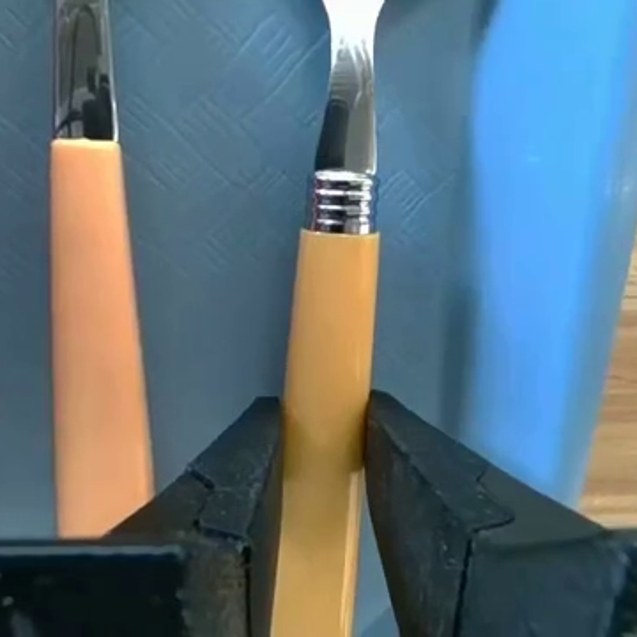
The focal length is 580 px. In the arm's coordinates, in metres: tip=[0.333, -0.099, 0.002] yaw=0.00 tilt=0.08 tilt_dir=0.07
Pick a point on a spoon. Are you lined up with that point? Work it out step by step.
Spoon: at (326, 337)
Where the gripper would land: (328, 418)
Offset right in the image ≈ -0.002 m
Offset up in the image ≈ 0.019 m
Image right, in the arm's axes = (cos(yaw), sin(yaw)) = (cos(0.00), sin(0.00)) = (1.000, 0.000)
Image up, in the arm's axes = (-sin(yaw), cos(yaw)) = (0.000, 1.000)
Move = offset right * image right + offset up * image up = -0.002 * (1.000, 0.000) + 0.019 * (0.000, 1.000) = (-0.002, 0.019) m
New position = tip + move = (0.333, -0.099) + (-0.002, 0.019) = (0.331, -0.080) m
Length of the move = sqrt((-0.002)^2 + 0.019^2) = 0.019 m
Lined up (within 0.02 m)? 0.019 < 0.02, so yes
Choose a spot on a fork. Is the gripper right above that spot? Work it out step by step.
Fork: at (99, 303)
Where the gripper would land: (328, 418)
Offset right in the image ≈ -0.039 m
Offset up in the image ≈ 0.025 m
Image right, in the arm's axes = (cos(yaw), sin(yaw)) = (cos(0.00), sin(0.00)) = (1.000, 0.000)
Image up, in the arm's axes = (-sin(yaw), cos(yaw)) = (0.000, 1.000)
Move = offset right * image right + offset up * image up = -0.039 * (1.000, 0.000) + 0.025 * (0.000, 1.000) = (-0.039, 0.025) m
New position = tip + move = (0.333, -0.099) + (-0.039, 0.025) = (0.294, -0.074) m
Length of the move = sqrt((-0.039)^2 + 0.025^2) = 0.046 m
Lined up (within 0.02 m)? 0.046 >= 0.02, so no
